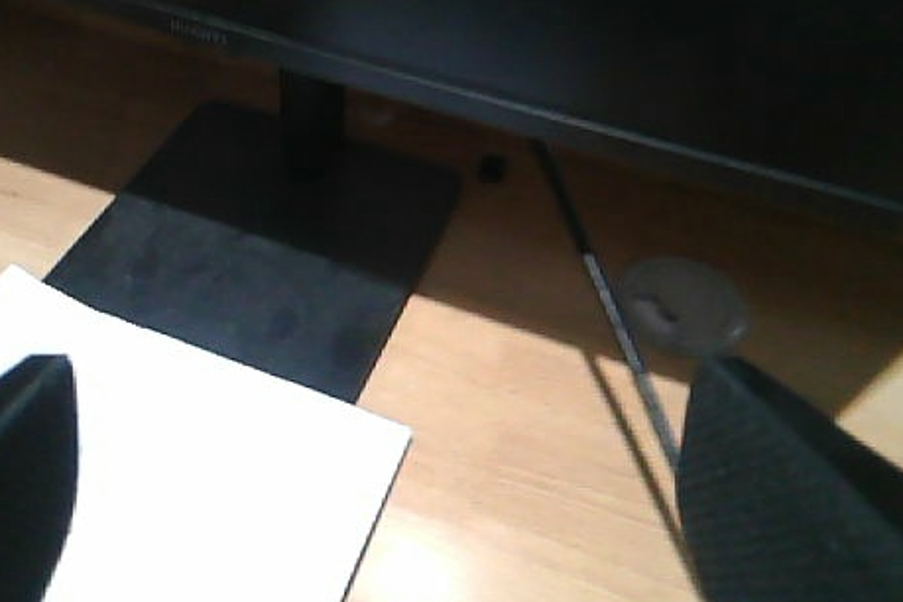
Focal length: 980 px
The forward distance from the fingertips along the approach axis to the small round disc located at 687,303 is 14 inches.
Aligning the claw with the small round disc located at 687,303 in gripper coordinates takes 6 inches to the right and 7 inches down.
